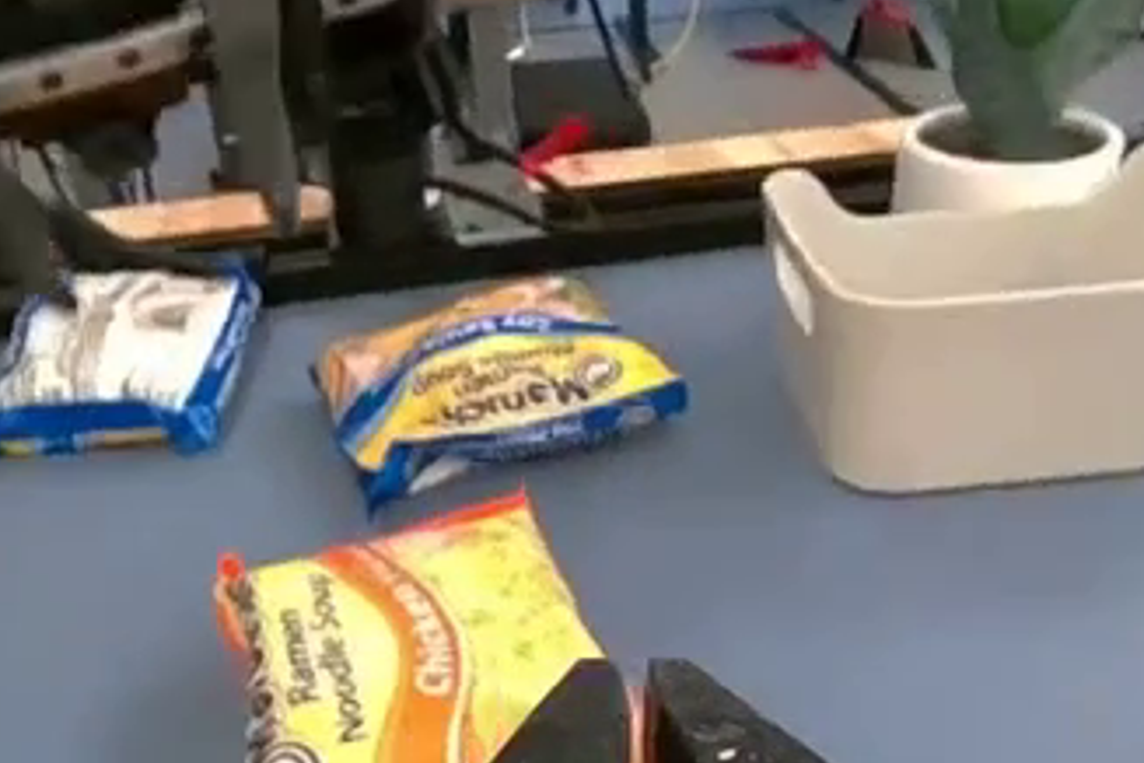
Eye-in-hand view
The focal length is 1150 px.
Suppose each object is pasted where the other one was. Is the blue-and-yellow noodle packet seen at (120, 369) now to the left or right of the blue-yellow packet seen at (509, 379)?

right

If this image were rotated 180 degrees, on which side of the blue-and-yellow noodle packet seen at (120, 369) would the blue-yellow packet seen at (509, 379) be, right or left?

left

